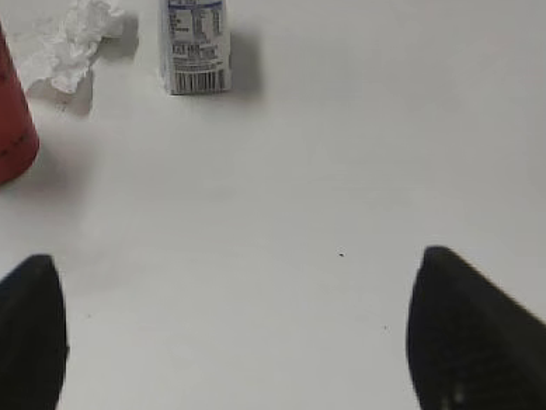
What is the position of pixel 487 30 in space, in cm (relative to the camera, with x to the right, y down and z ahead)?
(14.8, -12.1, 47.7)

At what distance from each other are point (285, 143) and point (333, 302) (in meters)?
0.105

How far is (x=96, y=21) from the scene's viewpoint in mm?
420

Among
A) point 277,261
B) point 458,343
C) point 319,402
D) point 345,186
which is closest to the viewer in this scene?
point 458,343

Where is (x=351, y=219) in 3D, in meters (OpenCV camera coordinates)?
(0.043, 0.008, 0.380)

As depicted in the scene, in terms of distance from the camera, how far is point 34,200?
37.5 cm

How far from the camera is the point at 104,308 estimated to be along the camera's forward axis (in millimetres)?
341

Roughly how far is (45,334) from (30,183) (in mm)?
292

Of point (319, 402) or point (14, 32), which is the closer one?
point (319, 402)

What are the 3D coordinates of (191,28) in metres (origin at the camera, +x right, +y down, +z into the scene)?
(-0.046, -0.100, 0.383)

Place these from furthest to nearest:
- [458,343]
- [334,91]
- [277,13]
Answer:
[277,13] > [334,91] > [458,343]

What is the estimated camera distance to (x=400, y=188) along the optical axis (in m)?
0.394

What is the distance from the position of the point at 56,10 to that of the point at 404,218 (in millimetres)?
276

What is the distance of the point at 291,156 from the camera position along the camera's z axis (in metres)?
0.403

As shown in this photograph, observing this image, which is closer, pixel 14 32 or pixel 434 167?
pixel 434 167

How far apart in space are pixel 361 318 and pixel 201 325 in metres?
0.079

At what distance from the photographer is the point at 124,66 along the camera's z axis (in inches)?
17.25

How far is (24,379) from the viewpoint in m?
0.100

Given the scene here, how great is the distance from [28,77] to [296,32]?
179 millimetres

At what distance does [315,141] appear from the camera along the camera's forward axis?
411mm

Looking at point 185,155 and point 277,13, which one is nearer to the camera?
point 185,155

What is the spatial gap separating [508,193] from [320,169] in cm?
10.6

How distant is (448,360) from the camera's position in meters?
0.106
